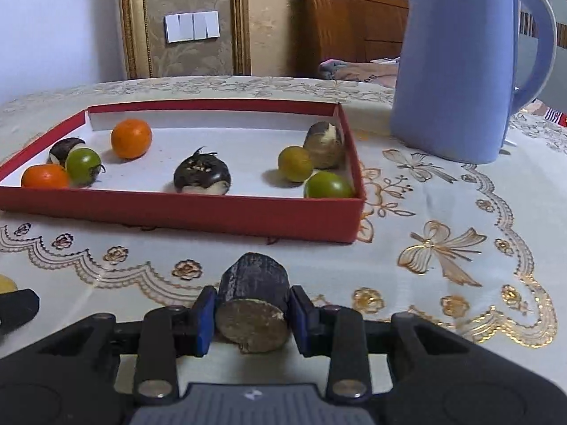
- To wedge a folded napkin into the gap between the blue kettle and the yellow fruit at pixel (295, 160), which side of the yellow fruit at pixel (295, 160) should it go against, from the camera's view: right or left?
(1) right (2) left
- 1
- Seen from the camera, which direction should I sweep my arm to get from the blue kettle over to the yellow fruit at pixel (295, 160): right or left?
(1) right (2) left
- 2
